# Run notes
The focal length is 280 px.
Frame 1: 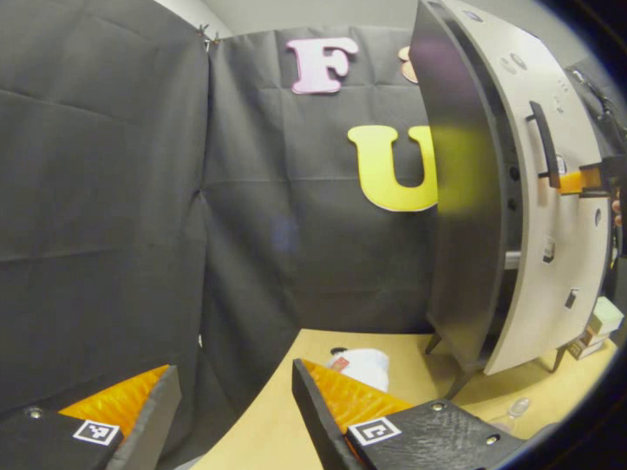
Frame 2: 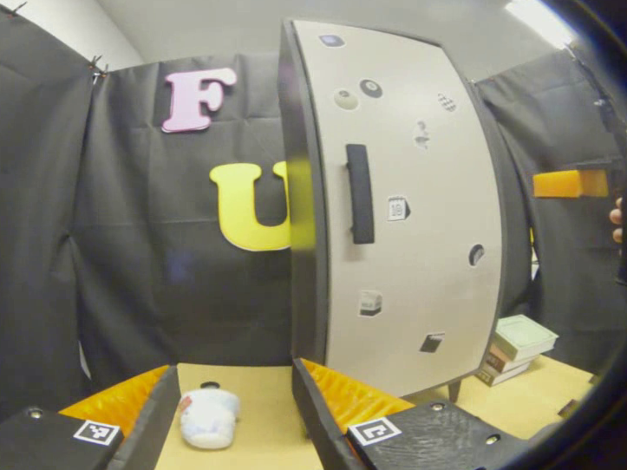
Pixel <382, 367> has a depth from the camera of 43 cm.
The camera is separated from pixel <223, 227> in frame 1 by 100 cm.
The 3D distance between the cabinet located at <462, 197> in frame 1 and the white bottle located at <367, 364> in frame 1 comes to 46 cm.
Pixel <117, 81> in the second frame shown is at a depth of 86 cm.
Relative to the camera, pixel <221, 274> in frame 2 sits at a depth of 91 cm.
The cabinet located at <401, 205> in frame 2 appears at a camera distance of 42 cm.
